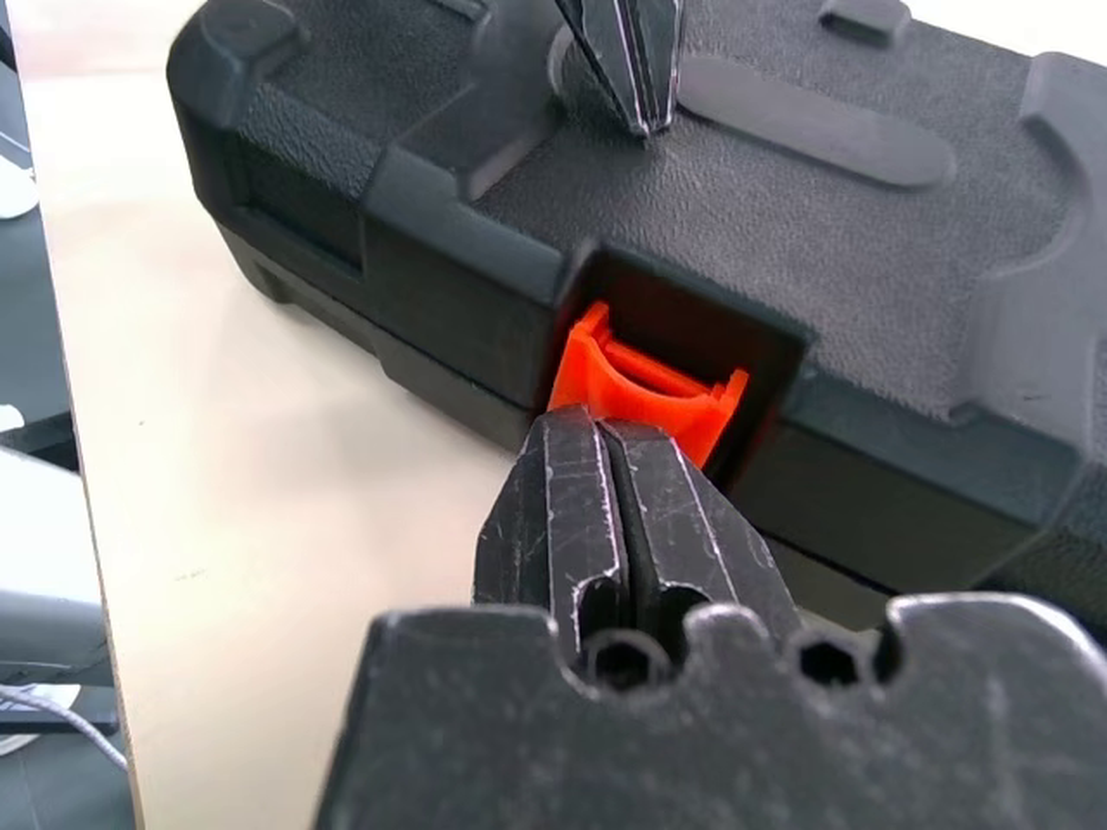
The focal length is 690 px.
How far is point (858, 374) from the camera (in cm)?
9.5
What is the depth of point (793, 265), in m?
0.107
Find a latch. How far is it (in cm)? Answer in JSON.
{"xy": [642, 395], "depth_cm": 9.9}
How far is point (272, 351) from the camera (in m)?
0.163
